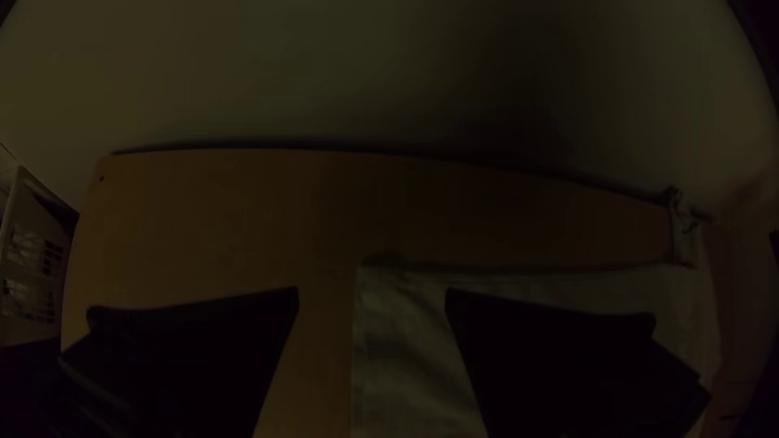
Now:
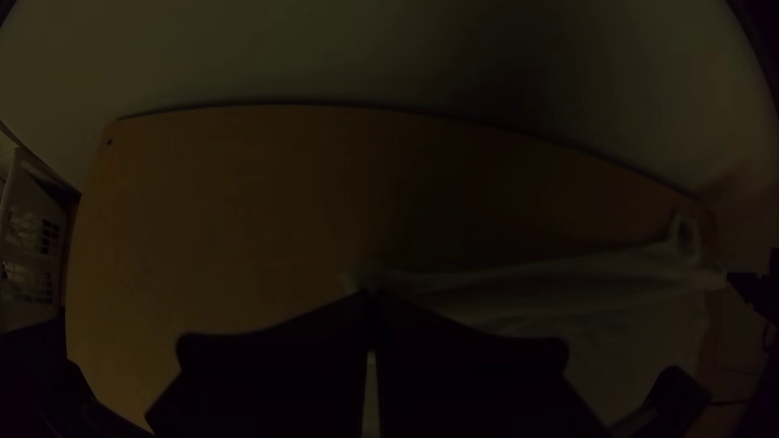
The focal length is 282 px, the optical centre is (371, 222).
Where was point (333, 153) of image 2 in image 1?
[325, 205]
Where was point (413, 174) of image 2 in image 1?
[414, 228]
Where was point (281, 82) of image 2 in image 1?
[271, 122]
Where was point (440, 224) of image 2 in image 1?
[442, 284]
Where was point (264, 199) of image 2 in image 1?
[252, 255]
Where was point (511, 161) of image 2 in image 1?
[522, 206]
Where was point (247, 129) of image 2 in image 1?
[235, 175]
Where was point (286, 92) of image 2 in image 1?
[277, 133]
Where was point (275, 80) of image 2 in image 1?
[265, 121]
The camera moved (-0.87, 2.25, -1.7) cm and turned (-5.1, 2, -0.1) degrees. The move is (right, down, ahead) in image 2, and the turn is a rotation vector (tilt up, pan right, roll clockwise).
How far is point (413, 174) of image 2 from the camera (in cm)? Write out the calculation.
Same point in image 1: (414, 228)
Lens distortion: small
With the camera's turn undone = (414, 228) rotated by (5.1, -2, 0.1) degrees = (404, 203)
Parallax in y = 203 − 174 = 29 px
Pixels from centre = 203 − 222 = -19 px
Depth = (focal length × move down − pixels from centre × move ahead) / parallax = (282 × 2.25 − (-19) × (-1.7)) / 29 = (634.5 − 32.3) / 29 = 602.2 / 29 = 20.8 cm
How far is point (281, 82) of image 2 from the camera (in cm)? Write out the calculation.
Same point in image 1: (271, 122)
Lens distortion: too large to triangulate
Estimated depth ≈ 20.5 cm
